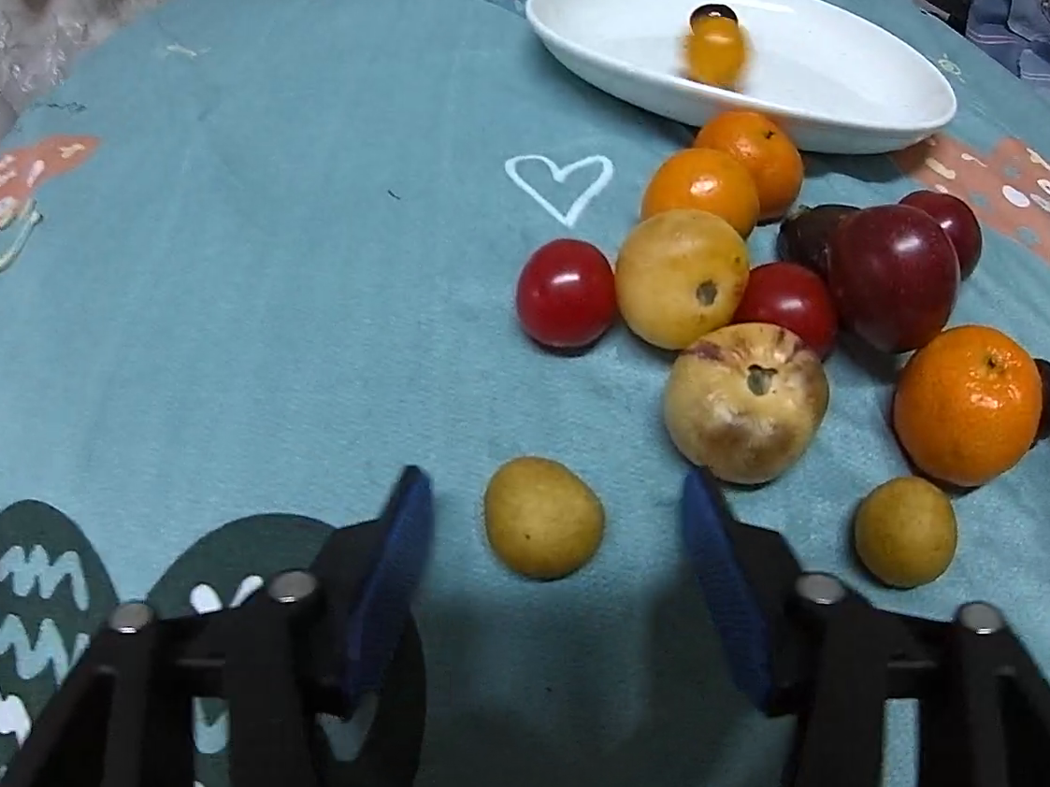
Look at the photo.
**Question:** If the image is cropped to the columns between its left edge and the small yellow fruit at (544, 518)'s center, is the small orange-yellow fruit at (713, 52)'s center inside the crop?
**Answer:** No.

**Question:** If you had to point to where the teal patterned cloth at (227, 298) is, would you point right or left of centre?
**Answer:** Left.

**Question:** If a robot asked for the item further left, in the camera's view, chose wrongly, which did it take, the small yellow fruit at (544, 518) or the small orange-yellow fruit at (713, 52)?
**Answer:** The small orange-yellow fruit.

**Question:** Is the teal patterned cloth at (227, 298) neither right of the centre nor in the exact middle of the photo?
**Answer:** Yes.

